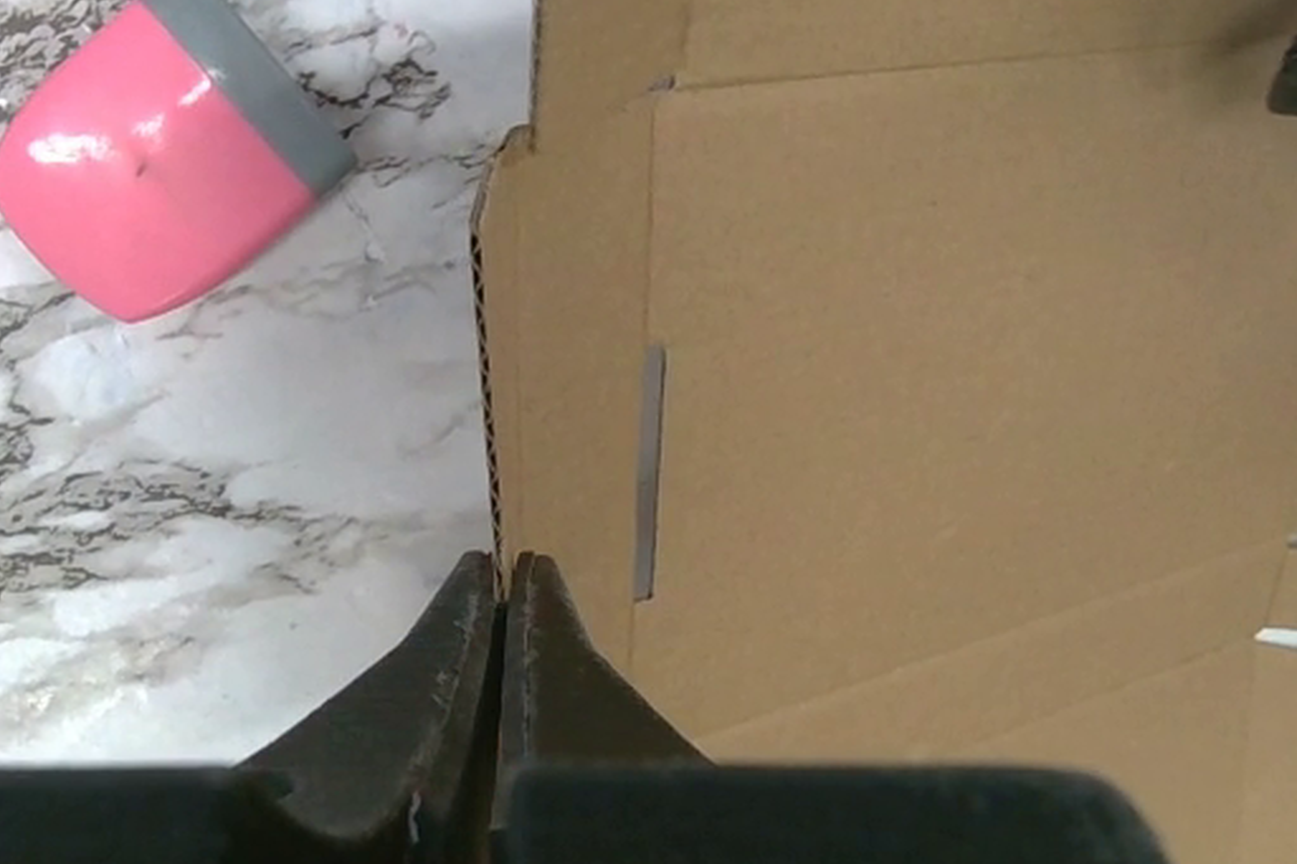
To be placed on the box at (981, 330), does the pink eraser at (168, 158) have to go down or up in the frame?
Down.
Is the pink eraser at (168, 158) more than 3.8 centimetres wide?
Yep.
Determine if the box at (981, 330) sits right or left of the pink eraser at (168, 158) in the picture.
Right.
